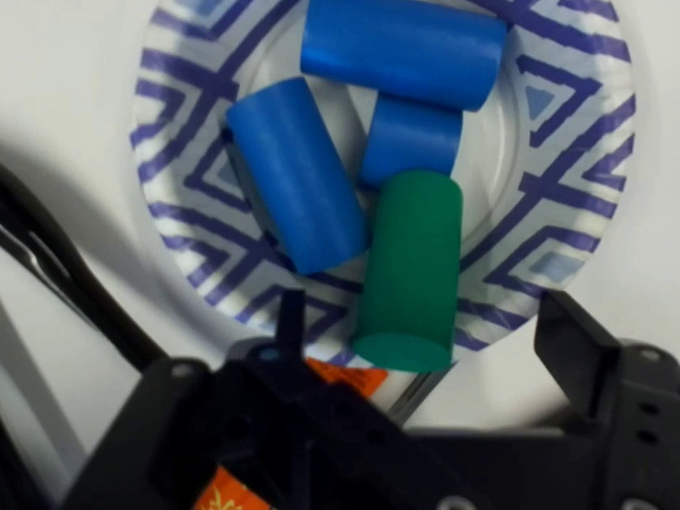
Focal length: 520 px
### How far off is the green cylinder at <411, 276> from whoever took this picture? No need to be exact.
Depth: 15 centimetres.

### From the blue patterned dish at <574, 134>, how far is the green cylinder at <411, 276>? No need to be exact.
About 7 centimetres.

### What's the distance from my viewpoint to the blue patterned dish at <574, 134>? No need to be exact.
It's about 16 centimetres away.

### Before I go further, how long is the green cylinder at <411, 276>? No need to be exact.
My estimate is 6 centimetres.

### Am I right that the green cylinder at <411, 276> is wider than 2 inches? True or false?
false

